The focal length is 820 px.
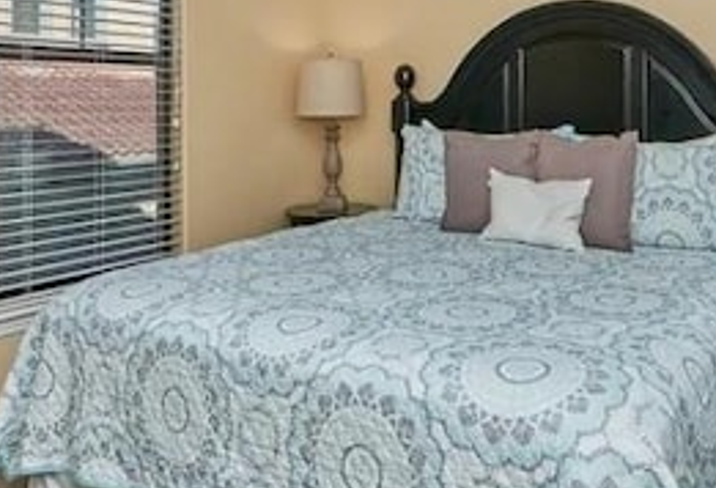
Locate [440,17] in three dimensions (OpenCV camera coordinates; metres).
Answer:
(0.41, -1.13, 3.90)

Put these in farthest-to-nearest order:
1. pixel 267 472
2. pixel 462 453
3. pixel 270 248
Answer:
pixel 270 248, pixel 267 472, pixel 462 453

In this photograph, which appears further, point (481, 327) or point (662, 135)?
point (662, 135)

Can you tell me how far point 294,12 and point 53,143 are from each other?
1.52 metres

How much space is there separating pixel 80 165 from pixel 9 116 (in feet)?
1.19

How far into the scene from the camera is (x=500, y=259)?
262 cm

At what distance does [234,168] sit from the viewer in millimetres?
3920

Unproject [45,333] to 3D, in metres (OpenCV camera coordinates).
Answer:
(-0.84, 0.23, 2.32)

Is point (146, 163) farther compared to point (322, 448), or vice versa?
point (146, 163)

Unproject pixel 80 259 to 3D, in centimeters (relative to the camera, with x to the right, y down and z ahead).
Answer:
(-110, 4, 336)

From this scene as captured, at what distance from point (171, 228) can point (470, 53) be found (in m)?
1.58

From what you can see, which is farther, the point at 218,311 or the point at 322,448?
the point at 218,311

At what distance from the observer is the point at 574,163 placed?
2899 millimetres

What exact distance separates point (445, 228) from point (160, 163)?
1.32 metres

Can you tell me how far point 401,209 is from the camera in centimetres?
350

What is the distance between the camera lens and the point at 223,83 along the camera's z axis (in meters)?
3.80

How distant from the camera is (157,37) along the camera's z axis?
3510mm

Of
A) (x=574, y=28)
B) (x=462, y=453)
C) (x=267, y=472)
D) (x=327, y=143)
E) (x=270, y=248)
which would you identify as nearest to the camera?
(x=462, y=453)

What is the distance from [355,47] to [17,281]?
2.03m

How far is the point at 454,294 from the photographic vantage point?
218cm

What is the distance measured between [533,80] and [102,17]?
1.83 metres

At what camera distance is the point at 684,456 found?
1.49 metres

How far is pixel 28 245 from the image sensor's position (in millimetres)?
3158
